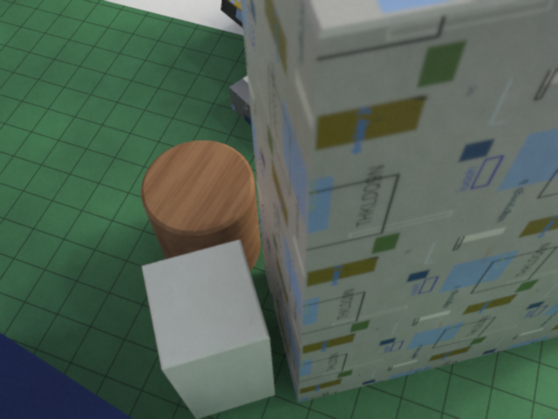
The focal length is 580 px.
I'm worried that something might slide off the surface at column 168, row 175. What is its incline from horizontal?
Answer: 0°
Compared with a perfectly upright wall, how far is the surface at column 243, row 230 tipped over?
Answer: 0°
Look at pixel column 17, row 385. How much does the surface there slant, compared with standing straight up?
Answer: 90°
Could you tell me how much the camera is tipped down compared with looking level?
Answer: 59°
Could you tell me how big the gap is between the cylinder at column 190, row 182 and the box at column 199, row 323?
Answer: 18 millimeters
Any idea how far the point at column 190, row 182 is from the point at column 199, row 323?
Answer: 75 millimeters
